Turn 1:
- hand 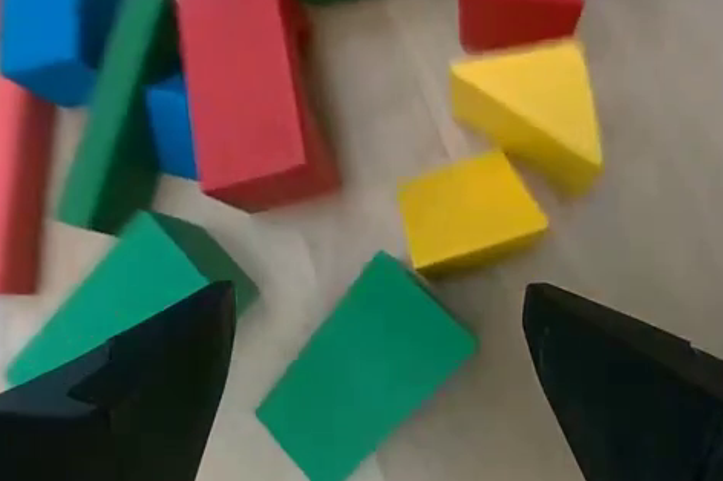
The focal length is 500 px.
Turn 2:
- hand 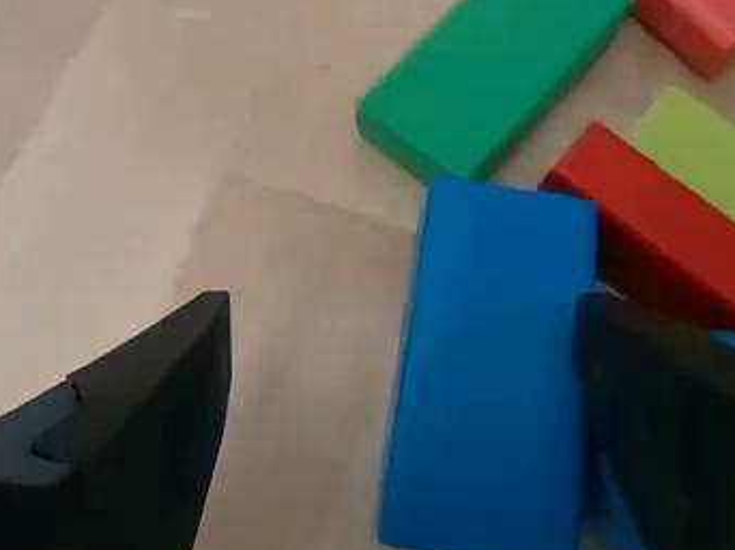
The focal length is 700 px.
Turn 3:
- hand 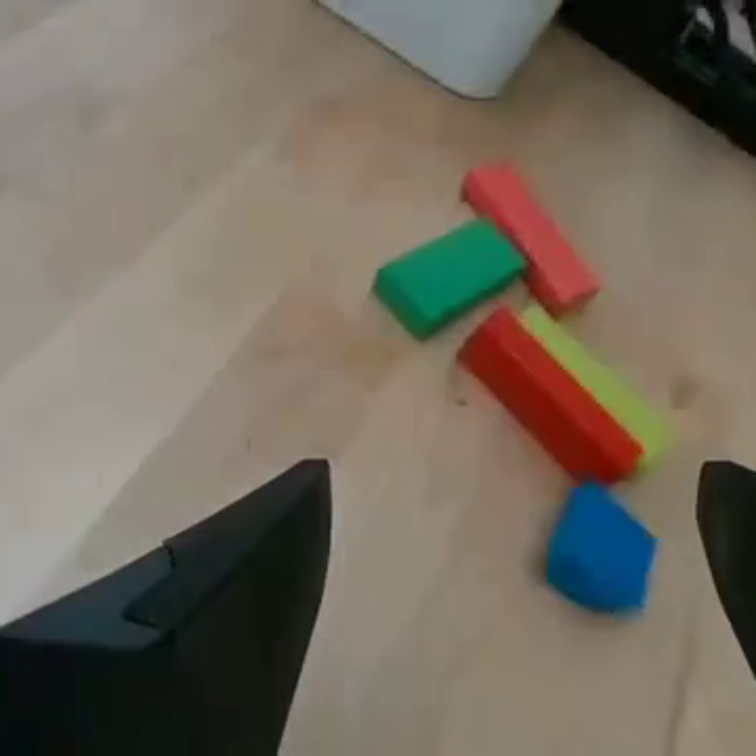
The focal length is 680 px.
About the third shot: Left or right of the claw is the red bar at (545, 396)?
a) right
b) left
a
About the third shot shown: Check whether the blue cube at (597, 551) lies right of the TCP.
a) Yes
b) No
a
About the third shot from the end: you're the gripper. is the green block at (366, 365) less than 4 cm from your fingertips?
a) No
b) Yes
b
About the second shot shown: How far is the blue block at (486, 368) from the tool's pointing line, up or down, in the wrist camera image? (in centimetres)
down by 0.6 cm
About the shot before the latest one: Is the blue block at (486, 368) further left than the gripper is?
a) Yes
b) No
b
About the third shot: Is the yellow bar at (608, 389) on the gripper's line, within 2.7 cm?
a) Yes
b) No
b
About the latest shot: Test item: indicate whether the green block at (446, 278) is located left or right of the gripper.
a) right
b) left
b
